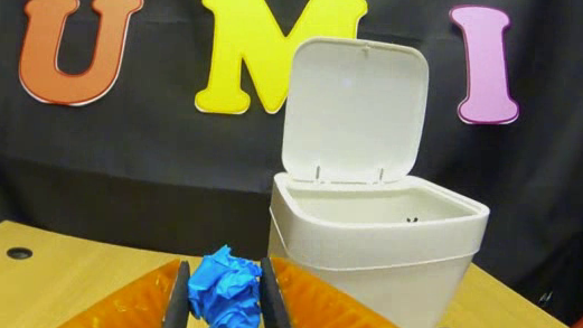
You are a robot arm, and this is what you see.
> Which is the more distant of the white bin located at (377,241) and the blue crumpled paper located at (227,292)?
The white bin is the more distant one.
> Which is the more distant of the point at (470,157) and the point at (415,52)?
The point at (470,157) is the more distant one.
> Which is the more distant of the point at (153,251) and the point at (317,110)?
The point at (153,251) is the more distant one.
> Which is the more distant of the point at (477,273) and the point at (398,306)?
The point at (477,273) is the more distant one.
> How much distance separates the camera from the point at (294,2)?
Around 64.1 centimeters.
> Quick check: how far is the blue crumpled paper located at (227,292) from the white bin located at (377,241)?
Close to 16.7 centimeters.
